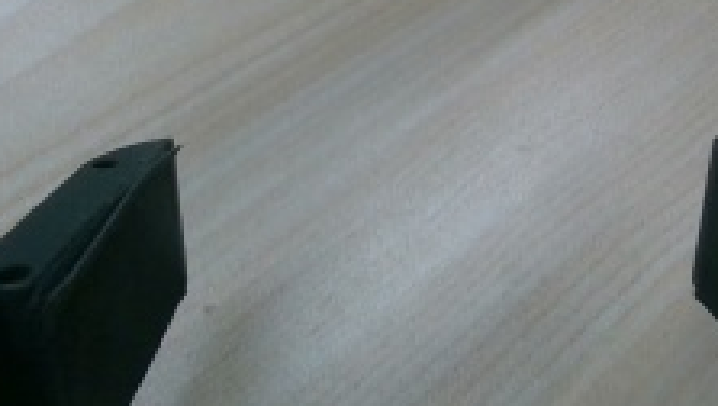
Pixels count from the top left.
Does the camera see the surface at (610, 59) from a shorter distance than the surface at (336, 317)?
no
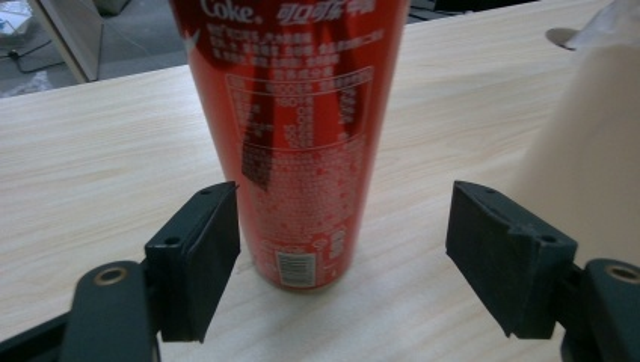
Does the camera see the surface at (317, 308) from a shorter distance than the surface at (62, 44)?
yes
